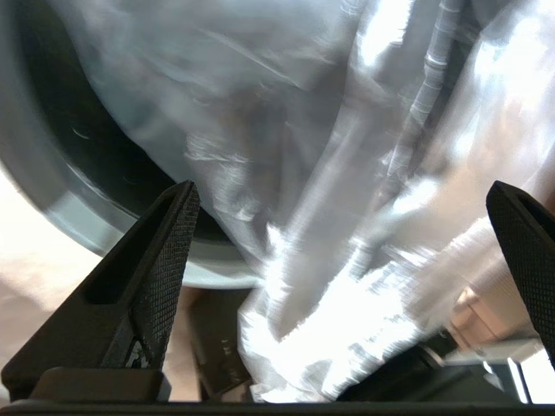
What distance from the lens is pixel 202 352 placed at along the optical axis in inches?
23.44

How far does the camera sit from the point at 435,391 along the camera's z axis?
432mm

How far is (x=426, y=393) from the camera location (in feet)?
1.42

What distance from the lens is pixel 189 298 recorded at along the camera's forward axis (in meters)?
0.74

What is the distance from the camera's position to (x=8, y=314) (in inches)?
22.65

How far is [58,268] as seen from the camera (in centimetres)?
55.8

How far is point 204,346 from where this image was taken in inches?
23.43

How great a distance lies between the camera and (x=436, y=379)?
447 millimetres

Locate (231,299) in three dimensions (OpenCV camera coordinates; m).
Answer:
(-0.071, 0.144, 0.596)

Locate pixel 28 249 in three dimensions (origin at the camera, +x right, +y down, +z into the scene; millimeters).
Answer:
(-323, 54, 515)

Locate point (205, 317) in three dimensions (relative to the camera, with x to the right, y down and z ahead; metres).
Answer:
(-0.118, 0.182, 0.633)

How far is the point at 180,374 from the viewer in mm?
909
